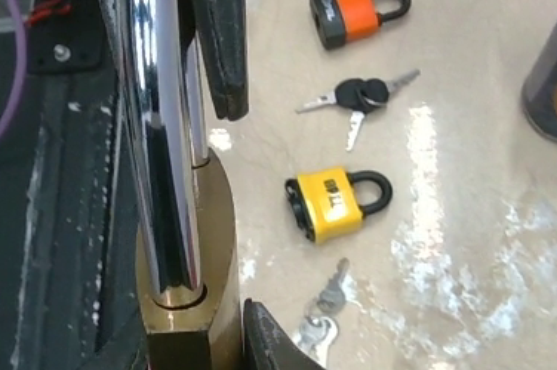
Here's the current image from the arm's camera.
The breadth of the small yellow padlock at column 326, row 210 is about 4 cm.
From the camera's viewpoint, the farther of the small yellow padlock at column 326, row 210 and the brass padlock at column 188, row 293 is the small yellow padlock.
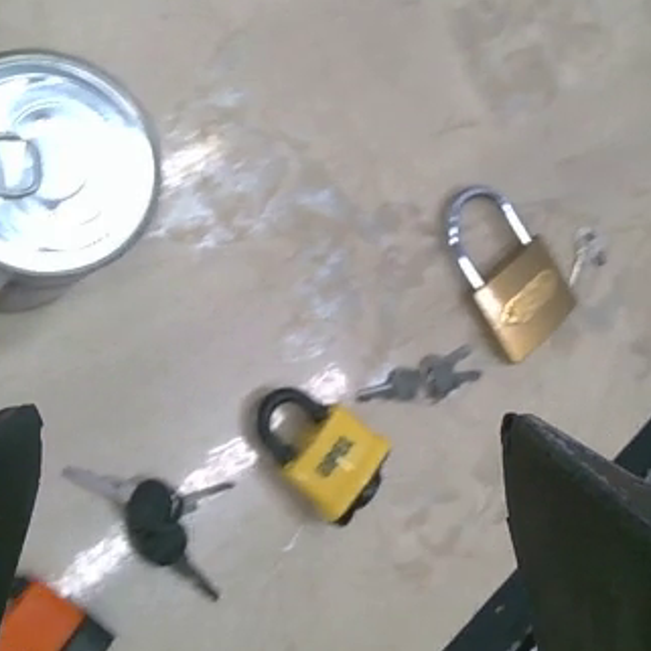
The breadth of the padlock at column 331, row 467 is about 4 cm.
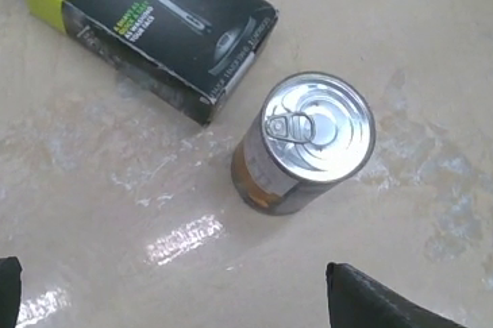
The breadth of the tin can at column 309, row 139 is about 7 cm.
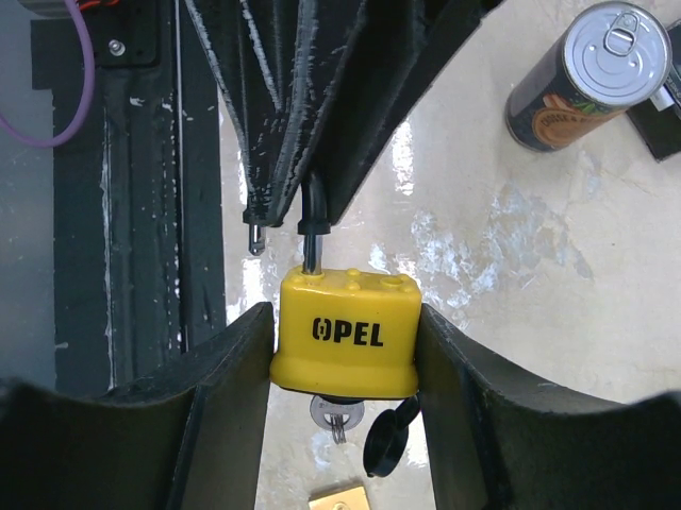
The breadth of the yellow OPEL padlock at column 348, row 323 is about 4 cm.
